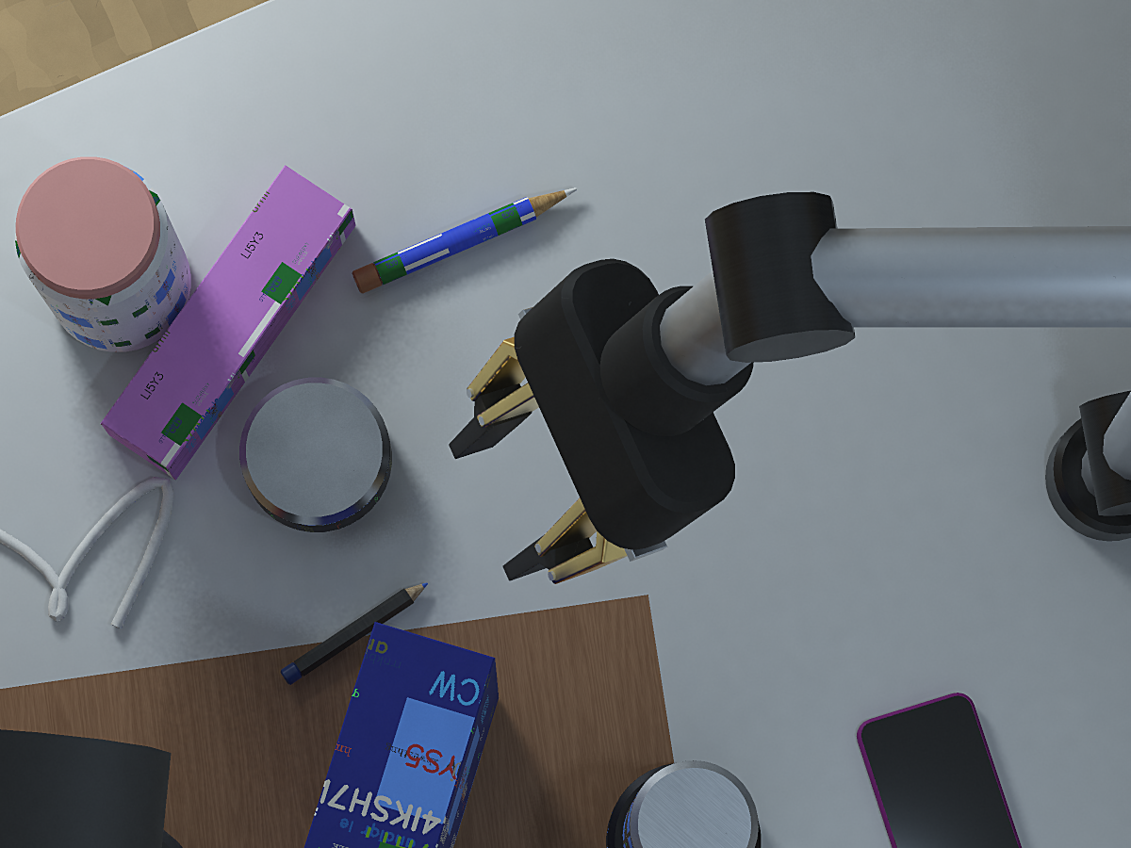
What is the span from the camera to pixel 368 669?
150.5 centimetres

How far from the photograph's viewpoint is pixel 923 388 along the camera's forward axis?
1747 mm

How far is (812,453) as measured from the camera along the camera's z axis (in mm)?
1739

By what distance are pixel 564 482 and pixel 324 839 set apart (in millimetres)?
321

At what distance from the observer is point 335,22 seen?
1.783m

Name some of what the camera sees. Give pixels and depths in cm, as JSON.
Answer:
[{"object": "jar", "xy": [102, 253], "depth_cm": 161.2}]

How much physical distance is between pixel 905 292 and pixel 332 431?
21.13 inches

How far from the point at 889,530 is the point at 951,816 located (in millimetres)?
167

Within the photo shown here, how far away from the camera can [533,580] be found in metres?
1.723

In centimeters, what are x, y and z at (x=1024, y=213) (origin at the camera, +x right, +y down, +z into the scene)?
(26.9, -12.3, 176.7)

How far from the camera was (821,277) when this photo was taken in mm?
1250

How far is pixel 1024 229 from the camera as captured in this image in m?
1.242

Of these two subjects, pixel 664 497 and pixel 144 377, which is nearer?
pixel 664 497

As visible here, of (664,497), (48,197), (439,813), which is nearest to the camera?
(664,497)

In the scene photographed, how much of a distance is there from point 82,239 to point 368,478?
21.3 cm

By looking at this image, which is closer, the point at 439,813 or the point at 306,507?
the point at 439,813

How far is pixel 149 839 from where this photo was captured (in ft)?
3.404

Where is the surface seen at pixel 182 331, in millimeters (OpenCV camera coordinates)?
(-217, -53, 1708)
